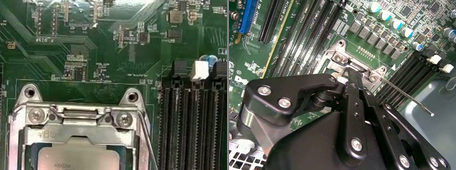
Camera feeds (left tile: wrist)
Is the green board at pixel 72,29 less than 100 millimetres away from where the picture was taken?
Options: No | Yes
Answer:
No
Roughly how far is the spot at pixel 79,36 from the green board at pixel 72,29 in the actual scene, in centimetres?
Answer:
0.5 centimetres.
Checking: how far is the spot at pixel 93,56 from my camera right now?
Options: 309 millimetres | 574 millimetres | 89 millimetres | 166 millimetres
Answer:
166 millimetres
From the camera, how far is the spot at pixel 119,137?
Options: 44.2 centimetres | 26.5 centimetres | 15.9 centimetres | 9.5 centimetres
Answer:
15.9 centimetres
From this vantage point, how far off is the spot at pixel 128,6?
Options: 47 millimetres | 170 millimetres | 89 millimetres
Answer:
170 millimetres
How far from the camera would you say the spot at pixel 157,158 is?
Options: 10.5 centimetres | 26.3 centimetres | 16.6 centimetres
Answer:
16.6 centimetres
